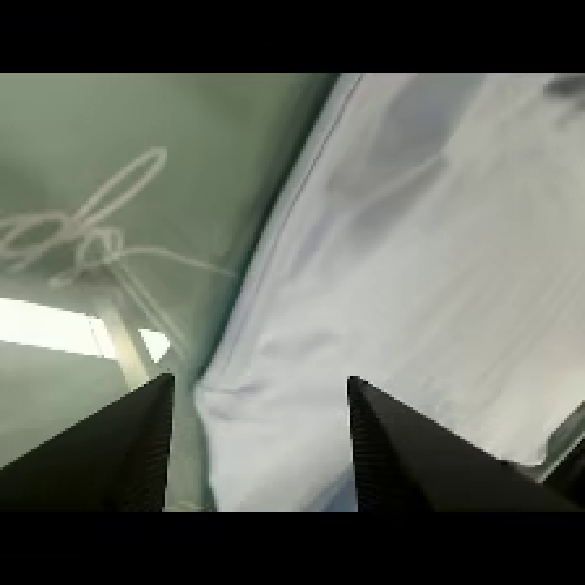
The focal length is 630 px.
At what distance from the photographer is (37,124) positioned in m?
0.135

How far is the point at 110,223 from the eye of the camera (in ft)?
0.535

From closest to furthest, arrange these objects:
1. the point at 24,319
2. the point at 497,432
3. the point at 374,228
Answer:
the point at 24,319 < the point at 374,228 < the point at 497,432

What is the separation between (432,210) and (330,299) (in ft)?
0.180

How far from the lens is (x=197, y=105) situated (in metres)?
0.156

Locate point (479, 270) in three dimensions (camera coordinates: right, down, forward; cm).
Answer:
(10.3, -1.6, 31.4)

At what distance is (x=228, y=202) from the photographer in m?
0.183

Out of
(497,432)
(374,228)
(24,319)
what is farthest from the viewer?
(497,432)

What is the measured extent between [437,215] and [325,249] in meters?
0.060

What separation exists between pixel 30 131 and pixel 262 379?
147 mm

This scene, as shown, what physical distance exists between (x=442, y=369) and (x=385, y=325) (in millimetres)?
97

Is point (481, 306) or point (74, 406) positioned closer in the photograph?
point (74, 406)

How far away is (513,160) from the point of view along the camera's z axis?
0.874ft

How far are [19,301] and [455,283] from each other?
0.213m

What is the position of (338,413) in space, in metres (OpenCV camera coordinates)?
(0.034, 0.057, 0.321)

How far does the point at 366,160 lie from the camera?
20.8 cm

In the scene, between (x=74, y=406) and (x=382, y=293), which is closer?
(x=74, y=406)

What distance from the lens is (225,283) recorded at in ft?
0.672

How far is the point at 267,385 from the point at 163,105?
0.140 meters

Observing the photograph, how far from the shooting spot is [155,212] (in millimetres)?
170

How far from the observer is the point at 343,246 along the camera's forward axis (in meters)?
0.232

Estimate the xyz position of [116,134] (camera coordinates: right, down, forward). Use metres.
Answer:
(-0.037, -0.040, 0.148)

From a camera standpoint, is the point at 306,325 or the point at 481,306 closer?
the point at 306,325
